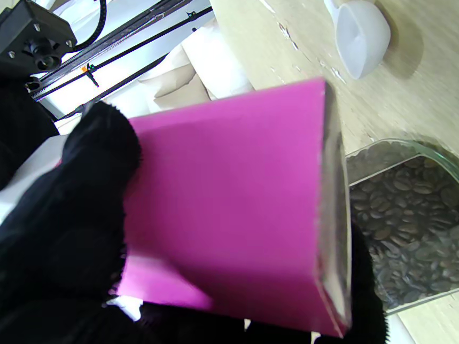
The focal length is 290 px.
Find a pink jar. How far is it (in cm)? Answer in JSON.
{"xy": [224, 205], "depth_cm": 8.1}
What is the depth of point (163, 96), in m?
0.995
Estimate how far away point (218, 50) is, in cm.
95.1
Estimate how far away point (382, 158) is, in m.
0.204
